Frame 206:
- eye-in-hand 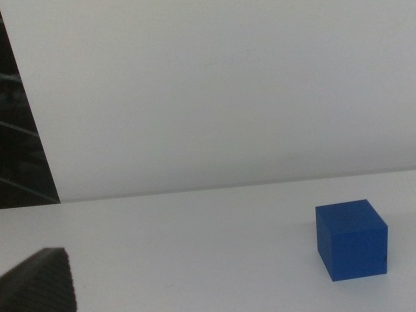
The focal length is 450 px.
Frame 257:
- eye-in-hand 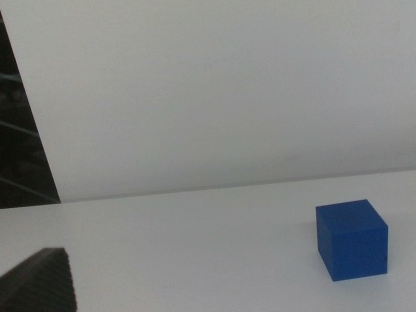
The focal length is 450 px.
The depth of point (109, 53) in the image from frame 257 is 56.8 cm.
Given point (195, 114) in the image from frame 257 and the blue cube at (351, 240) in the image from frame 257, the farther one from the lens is point (195, 114) in the image from frame 257.
